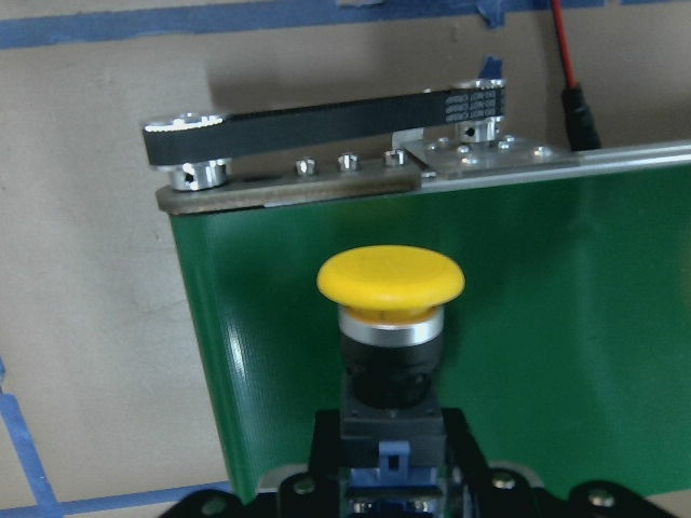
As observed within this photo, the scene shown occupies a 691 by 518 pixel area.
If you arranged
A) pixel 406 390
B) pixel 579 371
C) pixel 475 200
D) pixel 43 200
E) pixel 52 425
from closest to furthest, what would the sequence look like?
1. pixel 406 390
2. pixel 475 200
3. pixel 579 371
4. pixel 43 200
5. pixel 52 425

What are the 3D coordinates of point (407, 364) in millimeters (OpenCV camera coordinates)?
(16, 27, 133)

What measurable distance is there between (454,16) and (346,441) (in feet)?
0.554

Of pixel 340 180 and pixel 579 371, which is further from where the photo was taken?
pixel 579 371

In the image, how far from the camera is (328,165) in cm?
16.4

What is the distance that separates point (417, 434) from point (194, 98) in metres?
0.155

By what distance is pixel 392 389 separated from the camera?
0.443ft

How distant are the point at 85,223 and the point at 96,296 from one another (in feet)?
0.115

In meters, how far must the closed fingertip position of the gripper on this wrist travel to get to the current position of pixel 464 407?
0.039

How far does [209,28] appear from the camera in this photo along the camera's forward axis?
0.195 metres

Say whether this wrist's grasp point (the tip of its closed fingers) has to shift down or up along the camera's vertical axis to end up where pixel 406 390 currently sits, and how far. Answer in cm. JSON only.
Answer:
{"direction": "up", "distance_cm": 2.2}

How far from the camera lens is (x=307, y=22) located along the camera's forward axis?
19.8 centimetres

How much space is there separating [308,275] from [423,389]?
0.164 feet

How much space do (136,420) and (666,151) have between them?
262 mm

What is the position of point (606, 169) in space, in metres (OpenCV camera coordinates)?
(0.081, -0.029, 0.157)

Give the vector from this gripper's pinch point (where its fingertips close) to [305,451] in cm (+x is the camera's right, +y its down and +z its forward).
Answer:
(-2.8, 1.3, 2.4)

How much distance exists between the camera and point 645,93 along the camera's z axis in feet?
0.735

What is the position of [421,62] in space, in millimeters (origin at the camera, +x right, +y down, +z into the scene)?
(30, -83, 208)

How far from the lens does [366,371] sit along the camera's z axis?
0.136 metres

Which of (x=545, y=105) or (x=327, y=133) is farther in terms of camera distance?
(x=545, y=105)

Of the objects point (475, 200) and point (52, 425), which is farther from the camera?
point (52, 425)

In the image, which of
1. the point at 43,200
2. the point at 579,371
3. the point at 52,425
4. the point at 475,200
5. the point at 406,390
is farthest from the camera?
the point at 52,425

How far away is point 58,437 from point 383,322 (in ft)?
0.709

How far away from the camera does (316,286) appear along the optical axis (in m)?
0.161

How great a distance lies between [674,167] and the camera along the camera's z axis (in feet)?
0.521

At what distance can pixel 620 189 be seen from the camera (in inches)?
6.28

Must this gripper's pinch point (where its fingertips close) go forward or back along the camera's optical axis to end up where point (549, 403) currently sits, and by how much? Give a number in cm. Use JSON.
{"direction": "forward", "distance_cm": 2.9}
